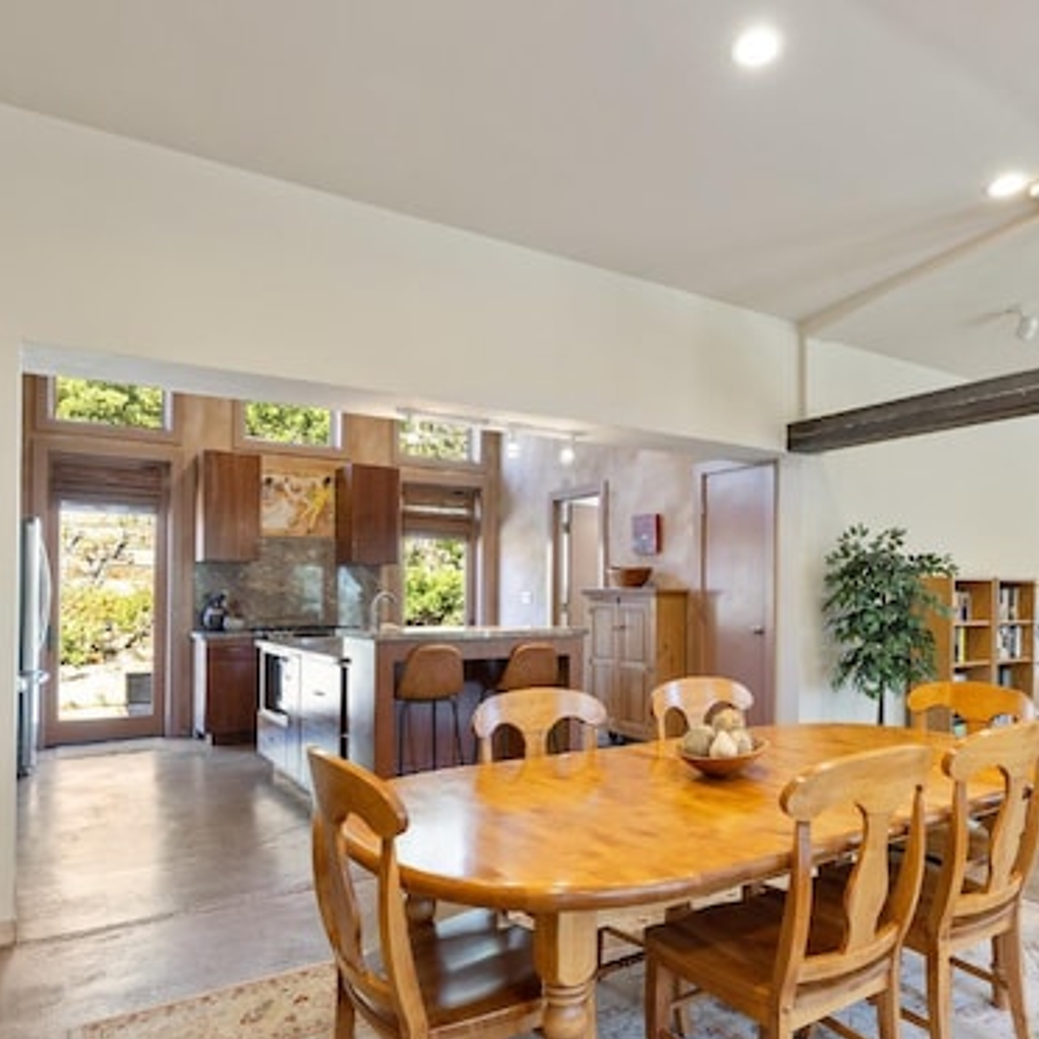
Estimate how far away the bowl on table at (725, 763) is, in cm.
222.9
